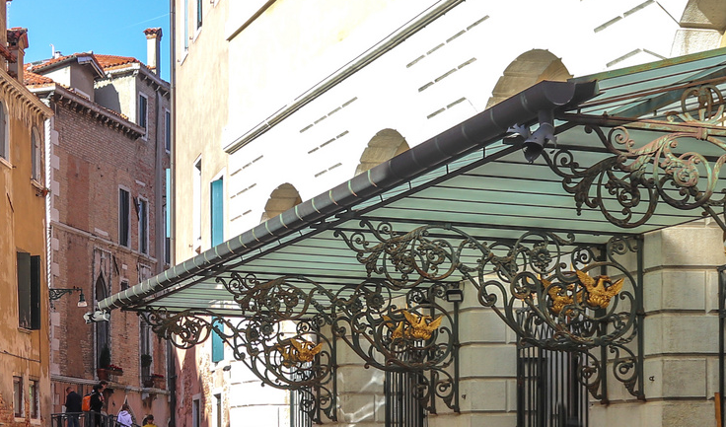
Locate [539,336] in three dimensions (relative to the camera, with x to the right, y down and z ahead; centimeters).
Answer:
(188, 134, 1795)

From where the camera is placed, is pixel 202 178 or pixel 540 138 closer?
pixel 540 138

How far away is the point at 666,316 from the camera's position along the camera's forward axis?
14.4m

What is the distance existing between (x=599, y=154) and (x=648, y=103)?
1.82 m

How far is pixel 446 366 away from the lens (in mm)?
18933

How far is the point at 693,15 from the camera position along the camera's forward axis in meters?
14.1

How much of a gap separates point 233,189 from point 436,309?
943 cm

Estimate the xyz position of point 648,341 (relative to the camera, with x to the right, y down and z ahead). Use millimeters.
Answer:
(2452, 1119, 14519)

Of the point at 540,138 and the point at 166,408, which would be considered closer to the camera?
the point at 540,138

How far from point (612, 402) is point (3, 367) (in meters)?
24.0

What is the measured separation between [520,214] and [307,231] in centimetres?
192

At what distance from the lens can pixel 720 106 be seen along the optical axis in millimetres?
11161

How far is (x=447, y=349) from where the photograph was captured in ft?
61.5

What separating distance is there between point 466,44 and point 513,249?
3652 millimetres

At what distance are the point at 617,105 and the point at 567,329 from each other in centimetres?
446

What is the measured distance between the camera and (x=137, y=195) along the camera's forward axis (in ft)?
185

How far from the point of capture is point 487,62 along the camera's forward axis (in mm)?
17566

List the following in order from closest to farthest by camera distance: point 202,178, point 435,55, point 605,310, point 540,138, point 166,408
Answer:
point 540,138
point 605,310
point 435,55
point 202,178
point 166,408

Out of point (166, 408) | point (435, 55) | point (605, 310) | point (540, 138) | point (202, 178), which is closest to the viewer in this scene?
point (540, 138)

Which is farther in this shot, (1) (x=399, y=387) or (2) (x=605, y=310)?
(1) (x=399, y=387)

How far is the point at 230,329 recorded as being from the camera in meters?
21.4

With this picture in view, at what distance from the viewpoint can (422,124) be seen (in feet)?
64.0

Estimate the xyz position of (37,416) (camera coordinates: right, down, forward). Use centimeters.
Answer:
(-799, 499, 3968)
